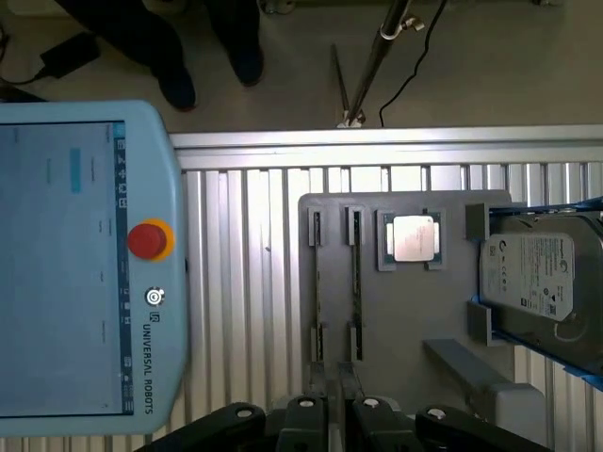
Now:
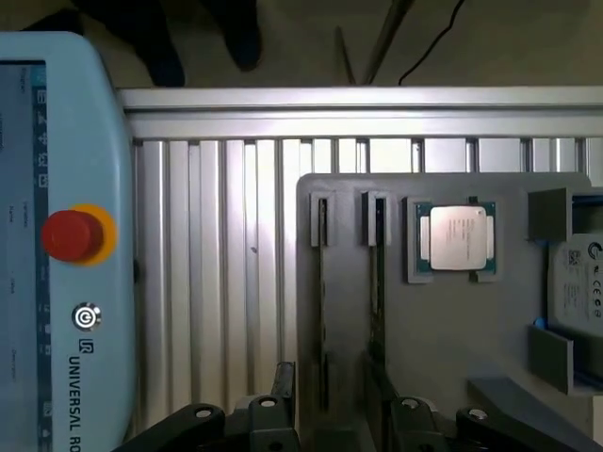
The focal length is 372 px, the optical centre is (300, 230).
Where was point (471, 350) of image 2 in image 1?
[426, 319]
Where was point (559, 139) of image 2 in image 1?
[489, 165]
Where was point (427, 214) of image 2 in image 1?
[391, 221]
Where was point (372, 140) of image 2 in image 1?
[352, 168]
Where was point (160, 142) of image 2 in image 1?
[198, 172]
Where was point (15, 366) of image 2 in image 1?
[105, 332]
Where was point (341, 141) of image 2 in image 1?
[330, 169]
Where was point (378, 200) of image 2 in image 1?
[355, 212]
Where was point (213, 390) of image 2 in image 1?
[240, 349]
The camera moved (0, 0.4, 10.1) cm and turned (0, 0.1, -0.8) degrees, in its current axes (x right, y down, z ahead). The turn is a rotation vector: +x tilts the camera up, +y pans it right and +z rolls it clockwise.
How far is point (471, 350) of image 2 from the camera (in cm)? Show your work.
Same point in image 1: (426, 319)
Lens distortion: small
Corrected for the turn = (426, 319) rotated by (0, -0.1, 0.8) degrees = (424, 321)
Shift in x = 424 - 471 = -47 px
Pixels from centre = 424 - 300 = 124 px
Depth = (focal length * move right - pixels from centre * move ahead) / shift = (372 * 0 - 124 * 10.1) / (-47) = (0 - 1252.4) / (-47) = -1252.4 / (-47) = 26.6 cm
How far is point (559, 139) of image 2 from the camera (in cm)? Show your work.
Same point in image 1: (489, 165)
Lens distortion: small
Corrected for the turn = (489, 165) rotated by (0, -0.1, 0.8) degrees = (489, 168)
Shift in x = 489 - 559 = -70 px
Pixels from centre = 489 - 300 = 189 px
Depth = (focal length * move right - pixels from centre * move ahead) / shift = (372 * 0 - 189 * 10.1) / (-70) = (0 - 1908.9) / (-70) = -1908.9 / (-70) = 27.3 cm
